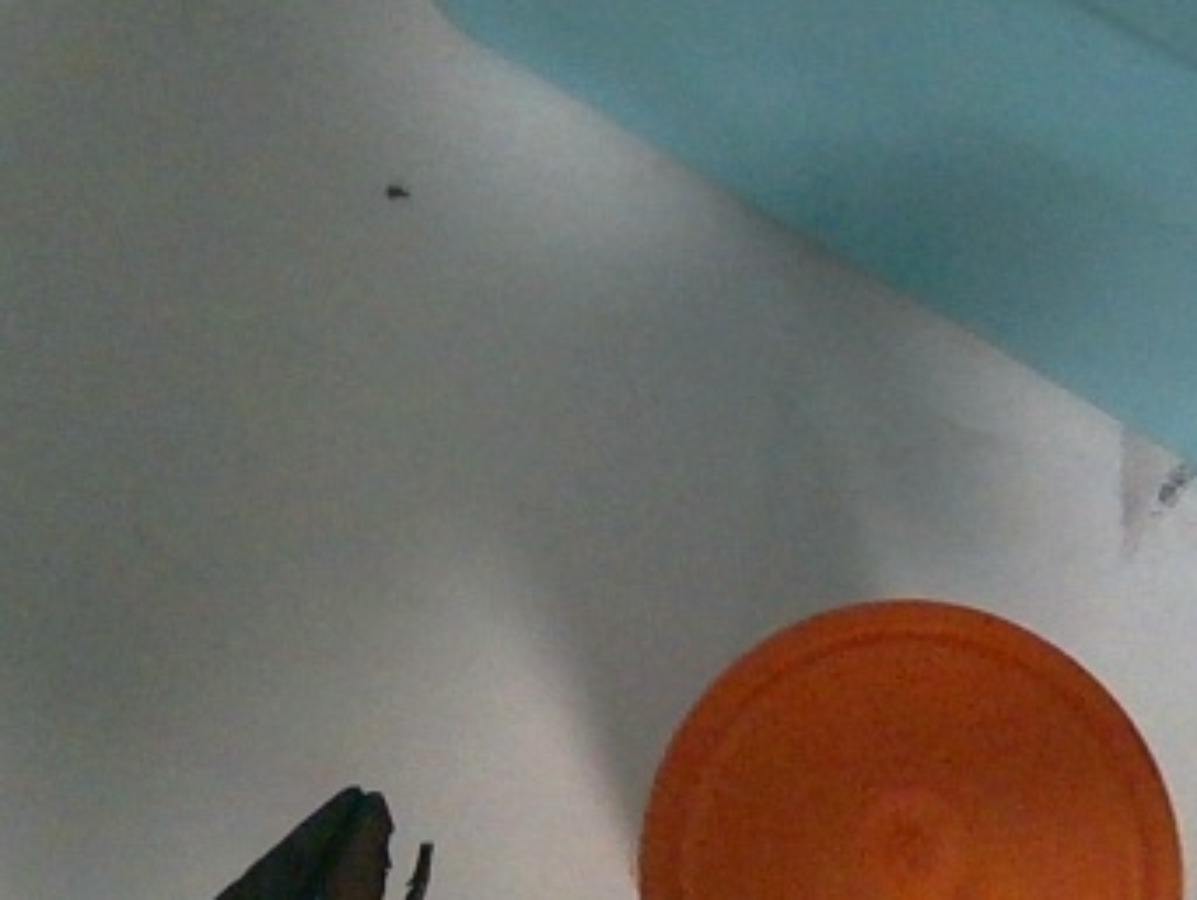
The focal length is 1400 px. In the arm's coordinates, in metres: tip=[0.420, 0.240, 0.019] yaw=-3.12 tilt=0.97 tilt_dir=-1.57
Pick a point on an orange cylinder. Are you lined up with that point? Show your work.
Orange cylinder: at (915, 873)
Going straight down, the gripper lands at: (871, 851)
Offset right in the picture ≈ 0.004 m
Offset up in the picture ≈ -0.002 m
Picture right, in the arm's axes = (cos(yaw), sin(yaw)) = (cos(-3.12), sin(-3.12)) = (-1.000, -0.022)
Picture up, in the arm's axes = (-sin(yaw), cos(yaw)) = (0.022, -1.000)
Move = offset right · picture right + offset up · picture up = 0.004 · (-1.000, -0.022) + (-0.002) · (0.022, -1.000) = (-0.004, 0.002) m
Goal = tip + move = (0.420, 0.240) + (-0.004, 0.002) = (0.416, 0.242) m
Distance to move = √((-0.004)² + 0.002²) = 0.004 m
Lined up (within 0.02 m)? 0.004 < 0.02, so yes
